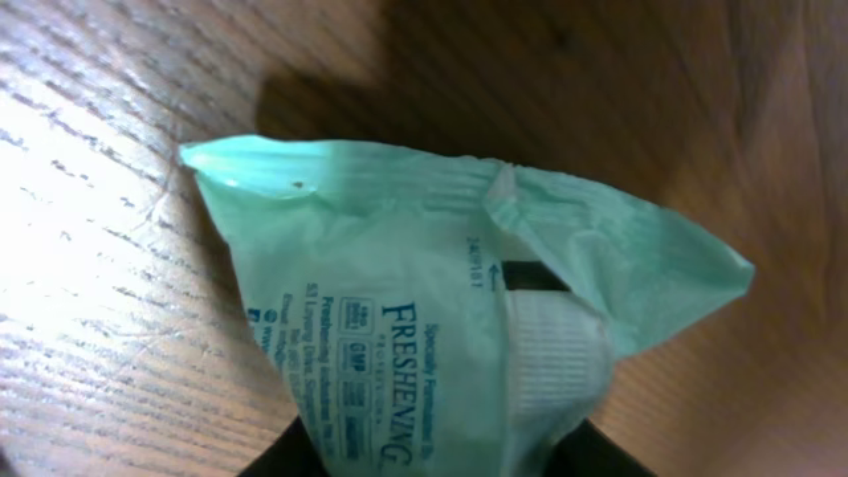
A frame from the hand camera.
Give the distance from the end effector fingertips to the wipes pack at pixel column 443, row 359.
Around 40 millimetres

